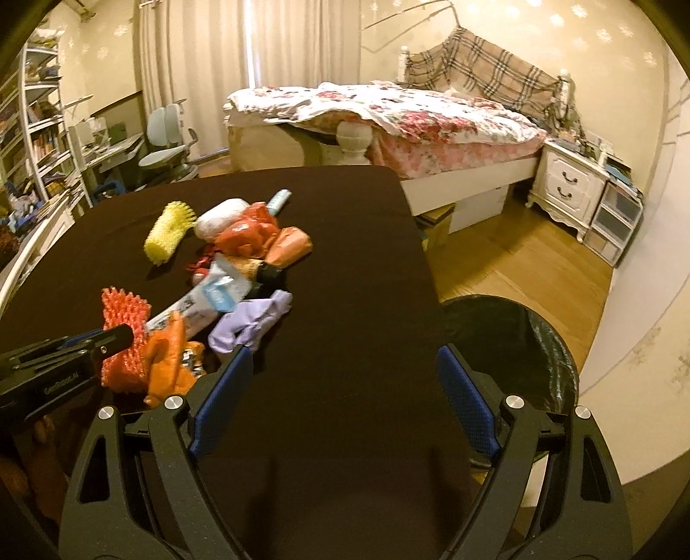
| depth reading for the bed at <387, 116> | 65.3 cm |
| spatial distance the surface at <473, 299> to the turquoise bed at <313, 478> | can't see any turquoise bed |
